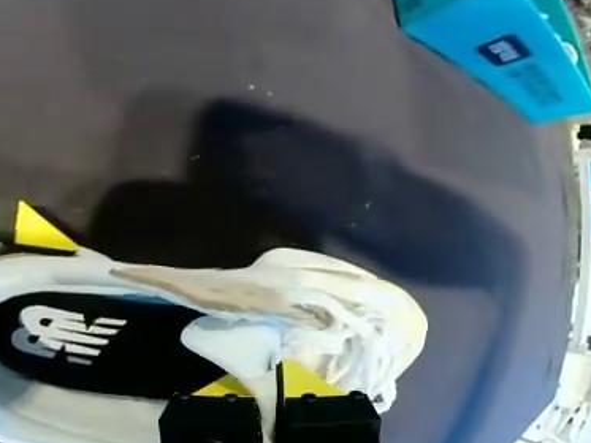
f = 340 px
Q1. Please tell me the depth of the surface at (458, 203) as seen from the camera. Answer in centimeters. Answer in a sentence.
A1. Measured from the camera, the surface at (458, 203) is 32.3 centimeters away.

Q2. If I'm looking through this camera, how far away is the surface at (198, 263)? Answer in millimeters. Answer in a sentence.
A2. Seen from the camera, the surface at (198, 263) lies at a depth of 197 millimeters.

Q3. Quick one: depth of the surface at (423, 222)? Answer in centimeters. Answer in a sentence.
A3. The distance from the camera to the surface at (423, 222) is 29.3 centimeters.

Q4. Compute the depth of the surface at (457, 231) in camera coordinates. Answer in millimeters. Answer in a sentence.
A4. From the viewpoint of this photo, the surface at (457, 231) is 320 millimeters away.

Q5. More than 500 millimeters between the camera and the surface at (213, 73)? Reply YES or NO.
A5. NO

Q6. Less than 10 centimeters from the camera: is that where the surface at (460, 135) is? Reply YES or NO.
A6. NO

